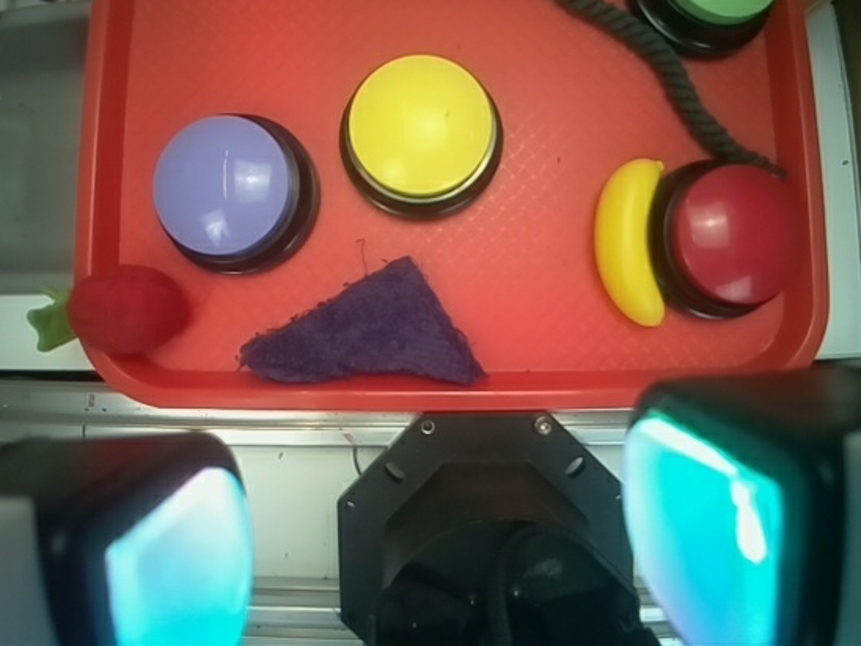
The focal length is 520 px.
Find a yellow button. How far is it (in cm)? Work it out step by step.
Position in the image: (421, 126)
Edge pixels: (351, 147), (490, 107)
Span in the image = sqrt((490 - 351)^2 + (147 - 107)^2) = 145 px
Physical span ≈ 7.1 cm
Distance from the camera = focal length * physical span / span in the image = 520 * 7.1 / 145 = 25.5 cm
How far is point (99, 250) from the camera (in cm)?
27.3
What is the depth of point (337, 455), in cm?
27.7
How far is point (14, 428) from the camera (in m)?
0.277
